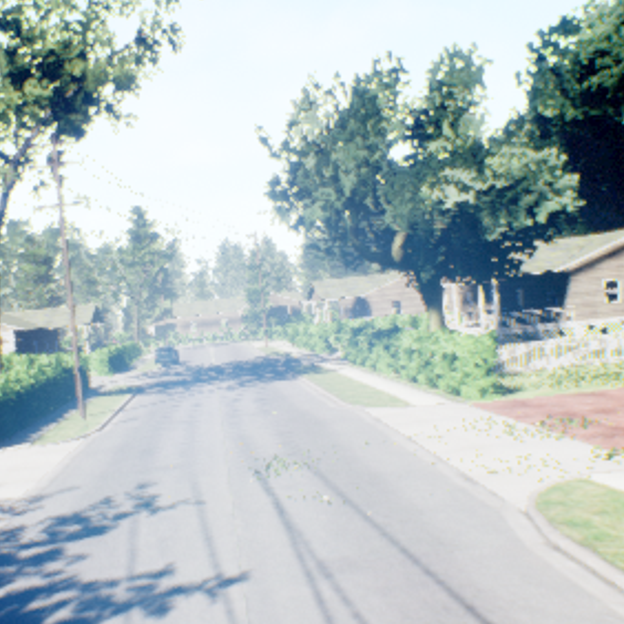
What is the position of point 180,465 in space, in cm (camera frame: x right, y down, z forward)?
(-342, 394, 1762)

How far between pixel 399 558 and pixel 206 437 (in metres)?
12.3

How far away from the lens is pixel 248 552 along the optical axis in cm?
1081

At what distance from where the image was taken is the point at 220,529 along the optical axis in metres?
12.0

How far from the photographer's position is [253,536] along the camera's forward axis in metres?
11.5

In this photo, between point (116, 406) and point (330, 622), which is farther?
point (116, 406)

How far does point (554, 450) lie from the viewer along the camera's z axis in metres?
16.1

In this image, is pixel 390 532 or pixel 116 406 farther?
pixel 116 406

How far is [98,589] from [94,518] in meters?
3.77

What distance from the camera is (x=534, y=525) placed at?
11212mm

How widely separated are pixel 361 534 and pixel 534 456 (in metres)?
5.68

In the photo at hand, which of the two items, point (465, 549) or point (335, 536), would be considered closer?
point (465, 549)

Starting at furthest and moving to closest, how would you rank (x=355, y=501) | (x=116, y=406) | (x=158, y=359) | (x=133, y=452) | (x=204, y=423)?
(x=158, y=359)
(x=116, y=406)
(x=204, y=423)
(x=133, y=452)
(x=355, y=501)

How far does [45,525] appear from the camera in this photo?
510 inches

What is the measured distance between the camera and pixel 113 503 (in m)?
14.3

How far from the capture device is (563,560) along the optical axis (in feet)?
32.2

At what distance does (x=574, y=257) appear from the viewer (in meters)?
48.5

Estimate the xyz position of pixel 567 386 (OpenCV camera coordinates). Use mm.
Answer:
(8722, 2657, 26205)

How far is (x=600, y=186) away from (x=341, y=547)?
62.6 metres

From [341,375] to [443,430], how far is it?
57.1 feet

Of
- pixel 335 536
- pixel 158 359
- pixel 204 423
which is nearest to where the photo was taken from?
pixel 335 536

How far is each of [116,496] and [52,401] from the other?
19022mm

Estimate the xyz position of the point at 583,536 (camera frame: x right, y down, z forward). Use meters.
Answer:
(3.66, 3.13, 10.36)
